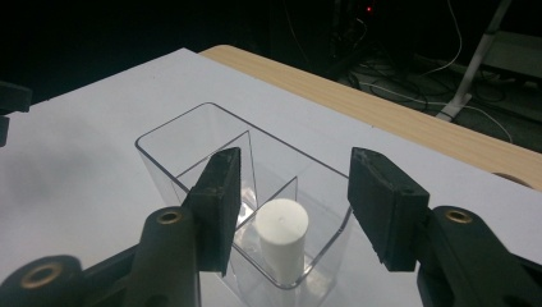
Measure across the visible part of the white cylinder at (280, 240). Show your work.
Physical size ≈ 2.2 cm
Opposite edges: (259, 238), (305, 243)
Size in the image = sqrt((305 - 259)^2 + (243 - 238)^2) = 46 px
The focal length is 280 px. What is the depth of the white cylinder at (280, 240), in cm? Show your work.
Depth = focal length * physical size / size in the image = 280 * 2.2 / 46 = 13.4 cm
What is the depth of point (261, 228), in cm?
13.4
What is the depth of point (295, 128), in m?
0.337
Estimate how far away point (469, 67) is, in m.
1.212
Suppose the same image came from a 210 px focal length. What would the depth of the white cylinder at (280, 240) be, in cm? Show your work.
Depth = focal length * physical size / size in the image = 210 * 2.2 / 46 = 10.0 cm
